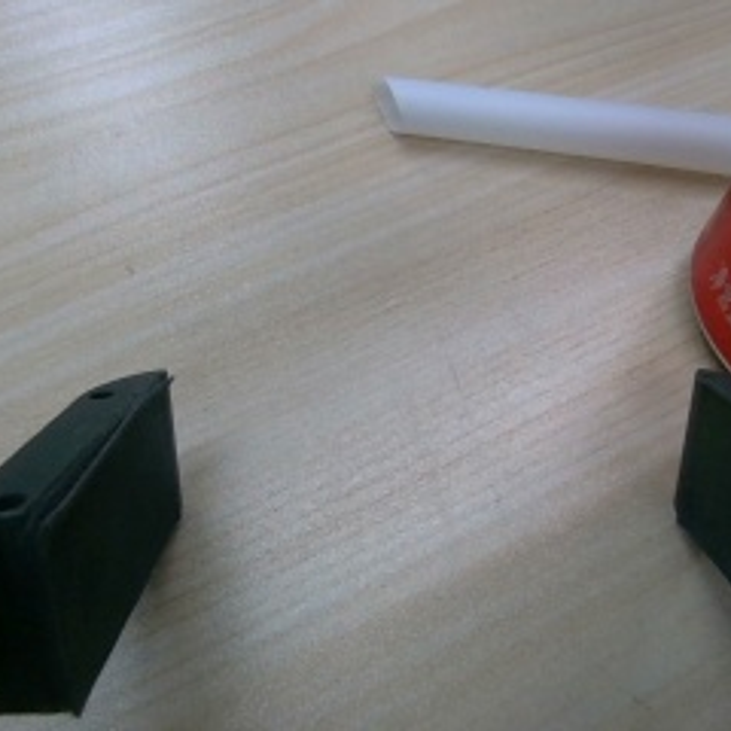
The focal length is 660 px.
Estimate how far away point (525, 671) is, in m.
0.091
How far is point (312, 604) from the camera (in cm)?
9.4
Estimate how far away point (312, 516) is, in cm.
10.1
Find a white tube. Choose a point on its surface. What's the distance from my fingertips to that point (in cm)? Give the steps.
Where the fingertips would meet: at (440, 403), depth ~ 11.2 cm
White tube: at (628, 132), depth ~ 13.6 cm
Forward = object depth - fingertip depth = 13.6 - 11.2 = 2.4 cm
Right of the fingertips ~ 4.1 cm
Down from the fingertips ~ -5.5 cm
Distance = sqrt(forward**2 + right**2 + down**2) = sqrt(2.4**2 + 4.1**2 + (-5.5)**2) = 7.3 cm
